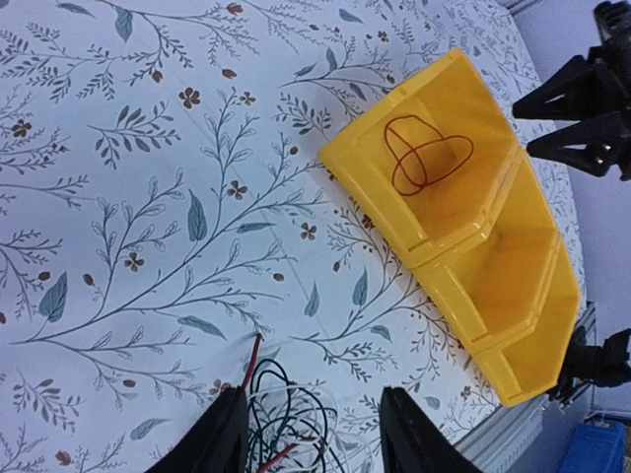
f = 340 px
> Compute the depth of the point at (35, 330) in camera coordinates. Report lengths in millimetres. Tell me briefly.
The point at (35, 330) lies at roughly 156 millimetres from the camera.
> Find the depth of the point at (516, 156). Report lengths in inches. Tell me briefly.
From where the picture was taken, the point at (516, 156) is about 11 inches away.
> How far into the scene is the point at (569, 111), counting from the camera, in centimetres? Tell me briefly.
The distance between the lens and the point at (569, 111) is 22 centimetres.
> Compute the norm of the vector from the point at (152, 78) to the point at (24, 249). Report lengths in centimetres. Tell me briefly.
Between the point at (152, 78) and the point at (24, 249), the distance is 15 centimetres.
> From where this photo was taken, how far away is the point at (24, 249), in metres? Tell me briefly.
The point at (24, 249) has a depth from the camera of 0.16 metres.
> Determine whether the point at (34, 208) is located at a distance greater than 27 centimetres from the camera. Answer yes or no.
No.
